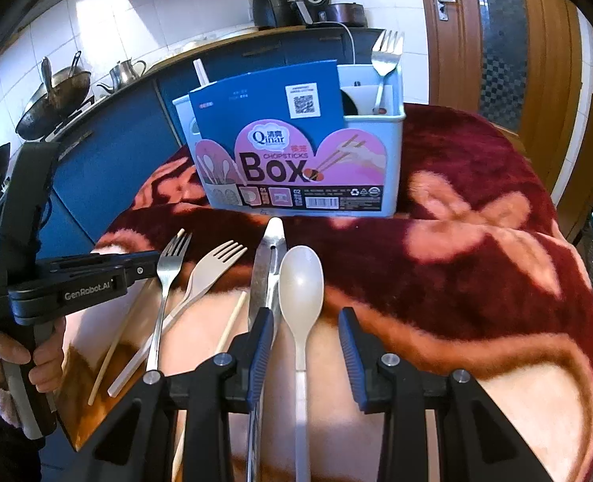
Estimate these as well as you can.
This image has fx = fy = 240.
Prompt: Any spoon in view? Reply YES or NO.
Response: YES

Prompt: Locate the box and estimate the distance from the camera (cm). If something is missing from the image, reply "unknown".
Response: (300, 152), 16.4cm

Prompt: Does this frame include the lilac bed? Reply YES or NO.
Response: NO

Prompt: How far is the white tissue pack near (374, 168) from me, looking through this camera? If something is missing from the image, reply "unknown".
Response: unknown

